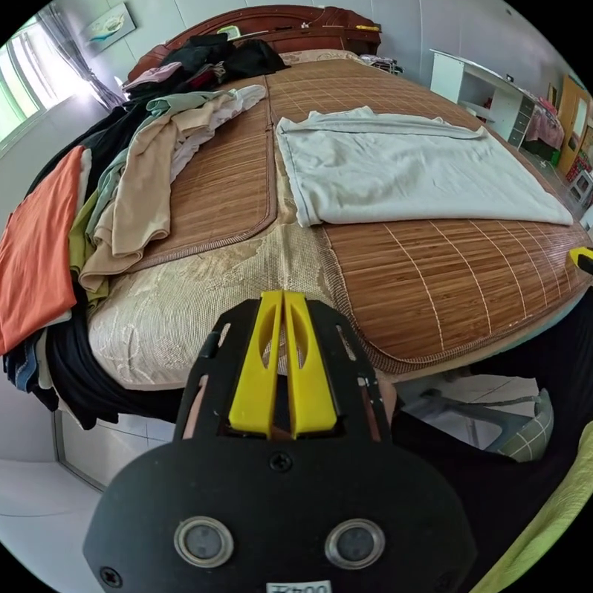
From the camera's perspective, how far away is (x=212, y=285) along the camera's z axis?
18.2cm

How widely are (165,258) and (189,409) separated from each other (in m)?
0.24

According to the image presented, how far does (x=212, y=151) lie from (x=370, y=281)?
0.44 m

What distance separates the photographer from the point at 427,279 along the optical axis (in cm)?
16.8

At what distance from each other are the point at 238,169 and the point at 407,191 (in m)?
0.27

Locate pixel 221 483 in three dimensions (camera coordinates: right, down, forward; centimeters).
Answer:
(-1.8, 4.7, 3.8)

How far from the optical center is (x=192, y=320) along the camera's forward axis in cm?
16.5

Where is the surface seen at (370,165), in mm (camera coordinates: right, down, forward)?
(116, -199, 275)

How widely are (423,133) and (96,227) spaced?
629 mm

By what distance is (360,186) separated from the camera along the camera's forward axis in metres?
0.25

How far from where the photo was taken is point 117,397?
204 millimetres

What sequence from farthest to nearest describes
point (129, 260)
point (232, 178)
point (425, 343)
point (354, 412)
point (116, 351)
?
1. point (232, 178)
2. point (129, 260)
3. point (116, 351)
4. point (425, 343)
5. point (354, 412)

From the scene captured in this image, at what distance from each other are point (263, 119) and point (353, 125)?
236mm

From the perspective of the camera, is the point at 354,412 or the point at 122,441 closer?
the point at 354,412

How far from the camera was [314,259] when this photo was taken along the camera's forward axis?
192 millimetres

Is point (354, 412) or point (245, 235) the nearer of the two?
point (354, 412)

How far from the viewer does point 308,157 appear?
0.29 meters

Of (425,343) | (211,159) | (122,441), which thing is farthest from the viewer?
(122,441)

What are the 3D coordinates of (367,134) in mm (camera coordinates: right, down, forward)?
(141, -306, 319)

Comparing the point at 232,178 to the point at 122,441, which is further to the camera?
the point at 122,441

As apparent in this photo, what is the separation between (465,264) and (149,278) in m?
0.36

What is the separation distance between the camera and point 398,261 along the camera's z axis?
0.592 ft

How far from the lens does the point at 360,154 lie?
29.0cm
